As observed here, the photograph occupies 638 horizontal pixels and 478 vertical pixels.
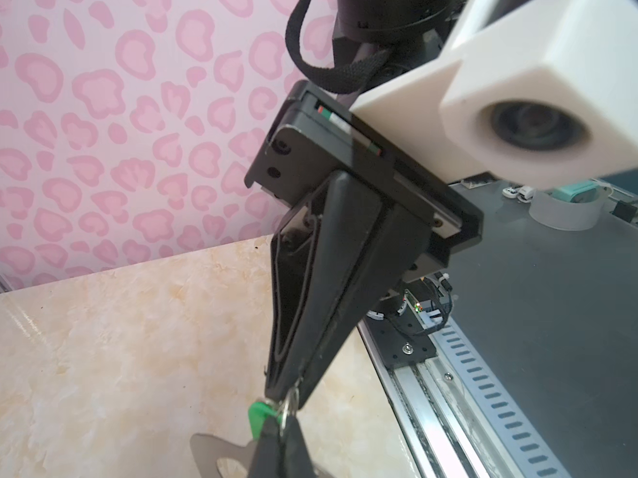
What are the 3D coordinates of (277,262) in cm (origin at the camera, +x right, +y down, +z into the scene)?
(-2.1, 1.1, 15.5)

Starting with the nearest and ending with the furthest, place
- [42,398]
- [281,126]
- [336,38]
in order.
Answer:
[281,126]
[336,38]
[42,398]

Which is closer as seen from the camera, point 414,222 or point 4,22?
point 414,222

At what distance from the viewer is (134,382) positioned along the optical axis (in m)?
0.433

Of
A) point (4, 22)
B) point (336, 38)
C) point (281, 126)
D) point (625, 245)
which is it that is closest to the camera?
point (281, 126)

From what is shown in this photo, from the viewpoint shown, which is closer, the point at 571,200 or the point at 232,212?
the point at 571,200

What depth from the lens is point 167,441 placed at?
1.203 ft

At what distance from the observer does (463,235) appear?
0.510ft

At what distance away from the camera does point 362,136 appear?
0.133 m

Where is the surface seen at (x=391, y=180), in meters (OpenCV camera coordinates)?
(0.026, -0.021, 0.130)

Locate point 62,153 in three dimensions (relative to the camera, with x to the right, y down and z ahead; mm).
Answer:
(-496, -155, 573)

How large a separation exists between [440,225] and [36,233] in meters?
0.813

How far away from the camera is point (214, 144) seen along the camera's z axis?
0.650 m

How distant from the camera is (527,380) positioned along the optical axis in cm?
41.4

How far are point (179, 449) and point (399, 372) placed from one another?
0.285 metres

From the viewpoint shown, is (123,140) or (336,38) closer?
(336,38)

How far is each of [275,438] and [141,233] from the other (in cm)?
73.2

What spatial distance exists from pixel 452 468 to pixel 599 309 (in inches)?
12.09

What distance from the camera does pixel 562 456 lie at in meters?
0.349

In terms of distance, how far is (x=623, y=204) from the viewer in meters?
0.636

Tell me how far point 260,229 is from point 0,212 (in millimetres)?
540

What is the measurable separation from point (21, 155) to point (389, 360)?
0.727 meters

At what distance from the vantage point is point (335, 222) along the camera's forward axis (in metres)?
0.119
